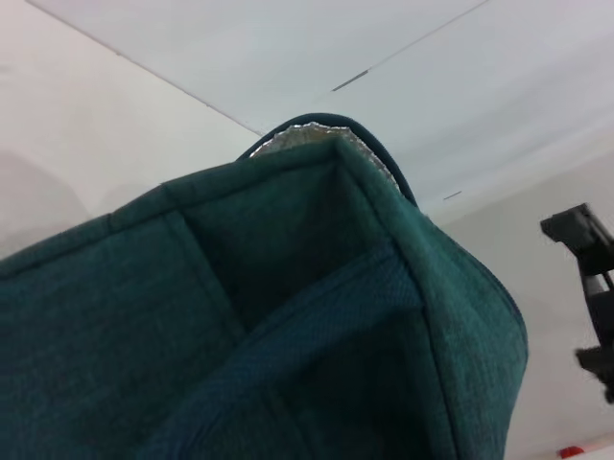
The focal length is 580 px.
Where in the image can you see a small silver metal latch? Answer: not in the image
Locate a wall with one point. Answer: x=289, y=57
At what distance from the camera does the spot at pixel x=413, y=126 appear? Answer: 84.0 cm
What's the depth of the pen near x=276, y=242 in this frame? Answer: not found
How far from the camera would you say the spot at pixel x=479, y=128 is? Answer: 93.8 cm
